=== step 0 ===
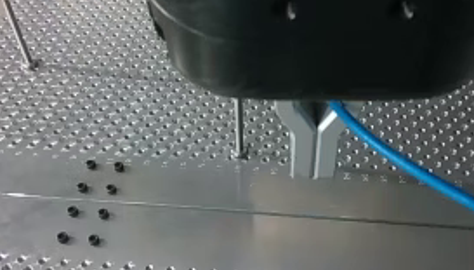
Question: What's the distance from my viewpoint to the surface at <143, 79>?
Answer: about 67.7 centimeters

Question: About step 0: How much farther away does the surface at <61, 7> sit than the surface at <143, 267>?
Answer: about 28.0 centimeters

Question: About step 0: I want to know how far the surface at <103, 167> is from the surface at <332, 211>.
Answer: about 25.0 centimeters

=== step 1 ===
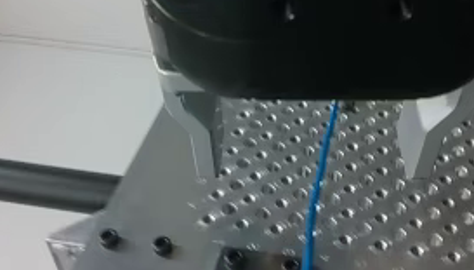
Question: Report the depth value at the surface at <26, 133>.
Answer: about 143.7 centimeters

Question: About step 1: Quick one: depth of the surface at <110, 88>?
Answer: about 158.8 centimeters

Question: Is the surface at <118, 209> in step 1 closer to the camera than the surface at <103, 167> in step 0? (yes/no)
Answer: yes

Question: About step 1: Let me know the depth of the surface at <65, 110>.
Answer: about 150.7 centimeters

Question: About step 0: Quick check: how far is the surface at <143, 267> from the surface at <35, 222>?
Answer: about 12.3 centimeters

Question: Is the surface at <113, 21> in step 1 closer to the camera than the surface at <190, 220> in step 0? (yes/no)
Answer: no

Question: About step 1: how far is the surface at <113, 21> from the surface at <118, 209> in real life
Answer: about 142.4 centimeters

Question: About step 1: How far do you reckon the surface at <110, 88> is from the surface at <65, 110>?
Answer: about 14.9 centimeters

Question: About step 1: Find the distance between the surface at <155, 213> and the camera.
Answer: about 31.7 centimeters

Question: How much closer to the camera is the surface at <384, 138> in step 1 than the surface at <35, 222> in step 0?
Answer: 17.5 centimeters

